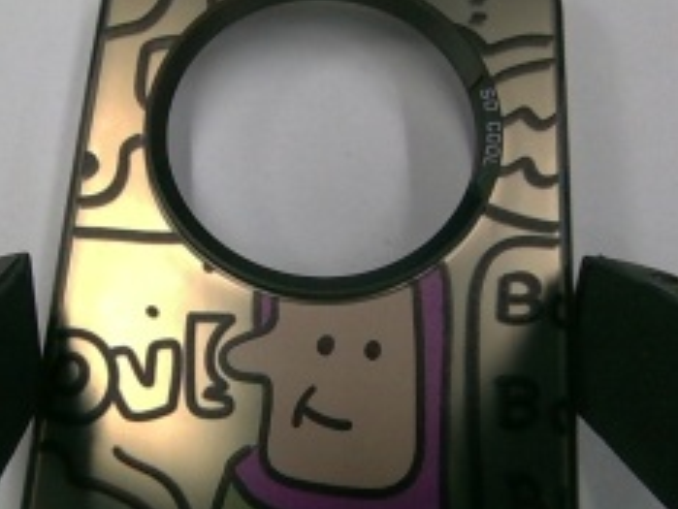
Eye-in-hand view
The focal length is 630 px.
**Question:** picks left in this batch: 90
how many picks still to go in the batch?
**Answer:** There are 90 picks left.

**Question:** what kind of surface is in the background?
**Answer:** It's a plain, pale grey or white surface.

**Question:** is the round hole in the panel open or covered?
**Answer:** Open, you can see through it

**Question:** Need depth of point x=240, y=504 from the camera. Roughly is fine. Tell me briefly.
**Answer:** About 9 cm.

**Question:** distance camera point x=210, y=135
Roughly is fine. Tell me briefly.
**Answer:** 11 cm from the camera.

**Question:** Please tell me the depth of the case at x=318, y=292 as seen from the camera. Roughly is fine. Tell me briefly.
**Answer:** Roughly 10 cm from the viewpoint.

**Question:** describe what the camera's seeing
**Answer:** A shiny gold-toned panel with cartoon doodles, including a smiling face with purple around it, and a big round dark-rimmed cutout, with dark gripper fingers on either side.

